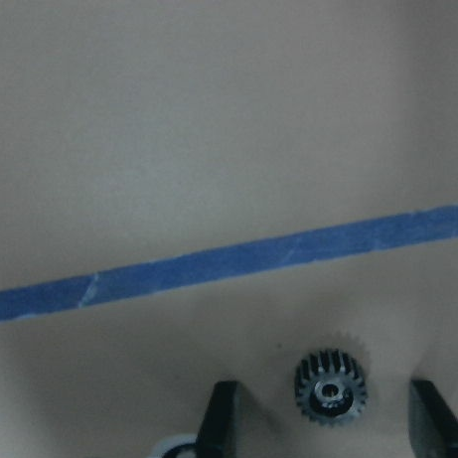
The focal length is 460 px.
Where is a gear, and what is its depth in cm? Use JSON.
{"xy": [331, 394], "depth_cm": 14.6}
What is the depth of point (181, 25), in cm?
12.1
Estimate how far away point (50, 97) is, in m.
0.126
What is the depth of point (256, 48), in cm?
12.2
